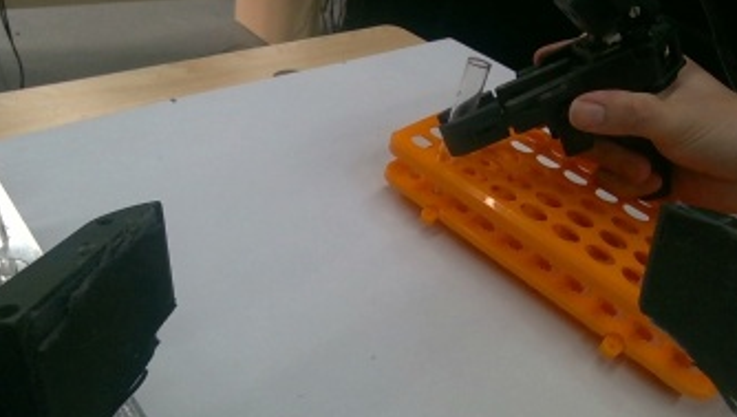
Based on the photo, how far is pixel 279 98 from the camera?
1.461 feet

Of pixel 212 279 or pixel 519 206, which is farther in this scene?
pixel 519 206

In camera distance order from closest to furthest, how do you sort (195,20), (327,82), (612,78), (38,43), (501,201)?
(612,78), (501,201), (327,82), (38,43), (195,20)

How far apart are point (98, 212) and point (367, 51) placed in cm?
41.9

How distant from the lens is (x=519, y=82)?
1.028ft

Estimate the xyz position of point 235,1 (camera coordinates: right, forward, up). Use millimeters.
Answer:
(-675, 2391, 1047)

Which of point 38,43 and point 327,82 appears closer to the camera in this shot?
point 327,82

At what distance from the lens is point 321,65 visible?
0.56 meters

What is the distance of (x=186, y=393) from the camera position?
221 mm

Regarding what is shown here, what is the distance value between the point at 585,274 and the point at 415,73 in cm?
33.3

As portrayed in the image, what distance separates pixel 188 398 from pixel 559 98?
0.831 ft

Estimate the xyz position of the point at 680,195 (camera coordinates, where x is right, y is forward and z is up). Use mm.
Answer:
(200, 312, 9)

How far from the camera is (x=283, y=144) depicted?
0.39 meters

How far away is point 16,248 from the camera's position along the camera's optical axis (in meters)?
0.18

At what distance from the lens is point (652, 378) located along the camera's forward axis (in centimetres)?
28.3

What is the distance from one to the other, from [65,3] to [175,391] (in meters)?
1.51

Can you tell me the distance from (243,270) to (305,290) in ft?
0.13

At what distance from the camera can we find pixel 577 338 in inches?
11.62

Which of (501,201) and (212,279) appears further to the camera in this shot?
(501,201)

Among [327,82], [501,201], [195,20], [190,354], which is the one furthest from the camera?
[195,20]

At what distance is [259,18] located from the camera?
7.023ft

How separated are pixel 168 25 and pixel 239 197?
2125 millimetres

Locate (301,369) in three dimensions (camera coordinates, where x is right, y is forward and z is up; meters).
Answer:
(-0.035, 0.243, -0.082)
